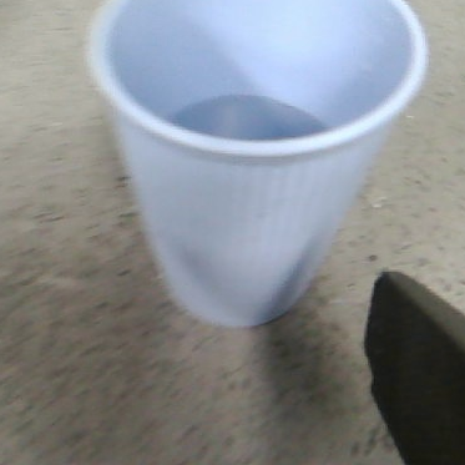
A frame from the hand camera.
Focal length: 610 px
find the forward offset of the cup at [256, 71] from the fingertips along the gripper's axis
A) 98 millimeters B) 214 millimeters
A) 98 millimeters
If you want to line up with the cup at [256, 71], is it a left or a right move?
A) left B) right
B) right
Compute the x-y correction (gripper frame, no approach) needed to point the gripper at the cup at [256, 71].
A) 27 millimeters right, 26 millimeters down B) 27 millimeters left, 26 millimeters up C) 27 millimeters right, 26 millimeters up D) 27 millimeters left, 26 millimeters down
C) 27 millimeters right, 26 millimeters up
